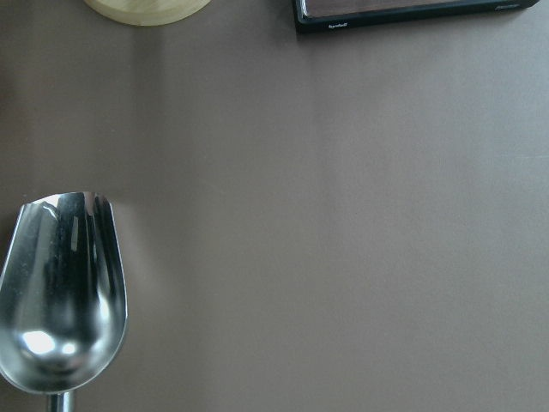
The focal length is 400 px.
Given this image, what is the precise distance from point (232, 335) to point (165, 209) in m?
0.118

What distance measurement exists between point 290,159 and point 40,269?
21.5 centimetres

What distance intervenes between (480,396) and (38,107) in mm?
443

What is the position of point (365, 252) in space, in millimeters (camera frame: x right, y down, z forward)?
(76, 40, 334)

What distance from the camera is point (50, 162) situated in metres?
0.332

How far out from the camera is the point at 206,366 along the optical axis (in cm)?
32.4

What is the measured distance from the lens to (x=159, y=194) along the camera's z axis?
1.092ft

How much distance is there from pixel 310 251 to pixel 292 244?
0.052 feet

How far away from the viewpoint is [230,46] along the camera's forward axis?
343 millimetres

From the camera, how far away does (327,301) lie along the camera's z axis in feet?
1.084

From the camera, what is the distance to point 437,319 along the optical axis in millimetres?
332

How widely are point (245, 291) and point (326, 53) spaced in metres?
0.215

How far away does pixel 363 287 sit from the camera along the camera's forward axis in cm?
33.2

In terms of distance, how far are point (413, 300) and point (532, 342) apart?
107 millimetres

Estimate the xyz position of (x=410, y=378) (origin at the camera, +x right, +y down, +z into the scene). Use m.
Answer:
(0.112, 0.144, 0.328)

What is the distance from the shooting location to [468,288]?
33.4 cm

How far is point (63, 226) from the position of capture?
0.315 meters

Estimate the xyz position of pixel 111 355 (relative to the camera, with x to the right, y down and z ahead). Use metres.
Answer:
(-0.124, 0.114, 0.300)
